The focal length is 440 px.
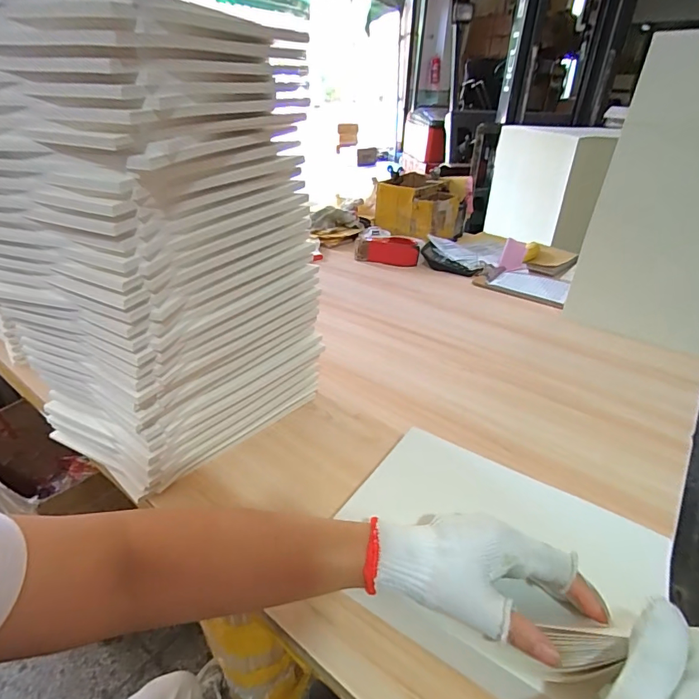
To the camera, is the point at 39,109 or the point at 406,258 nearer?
the point at 39,109

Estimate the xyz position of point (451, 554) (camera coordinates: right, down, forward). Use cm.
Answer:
(7.3, 14.7, 31.8)

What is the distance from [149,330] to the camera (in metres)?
0.38

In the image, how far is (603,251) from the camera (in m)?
0.82

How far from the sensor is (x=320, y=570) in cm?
32.7

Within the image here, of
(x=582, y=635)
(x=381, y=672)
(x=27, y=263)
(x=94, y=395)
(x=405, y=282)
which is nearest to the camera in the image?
(x=582, y=635)

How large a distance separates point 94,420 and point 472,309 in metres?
0.70

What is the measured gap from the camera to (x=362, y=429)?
58.4 centimetres

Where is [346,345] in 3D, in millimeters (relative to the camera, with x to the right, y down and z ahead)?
(-4, -7, 786)

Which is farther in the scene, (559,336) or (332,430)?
(559,336)

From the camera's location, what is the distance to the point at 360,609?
1.246 ft

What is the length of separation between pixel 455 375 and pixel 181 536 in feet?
1.61

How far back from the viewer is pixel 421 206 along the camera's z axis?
119.0 centimetres

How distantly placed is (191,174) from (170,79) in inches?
2.72

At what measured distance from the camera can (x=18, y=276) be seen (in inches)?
15.53

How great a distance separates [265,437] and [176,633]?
860mm

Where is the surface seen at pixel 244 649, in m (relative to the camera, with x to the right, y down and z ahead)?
(-0.147, 0.419, 0.621)

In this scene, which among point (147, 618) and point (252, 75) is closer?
point (147, 618)

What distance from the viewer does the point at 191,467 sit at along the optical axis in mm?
498

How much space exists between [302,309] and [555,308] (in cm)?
60.4

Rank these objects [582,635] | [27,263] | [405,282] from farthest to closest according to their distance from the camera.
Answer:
[405,282], [27,263], [582,635]

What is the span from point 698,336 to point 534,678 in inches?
27.85

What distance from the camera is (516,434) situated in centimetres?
58.8
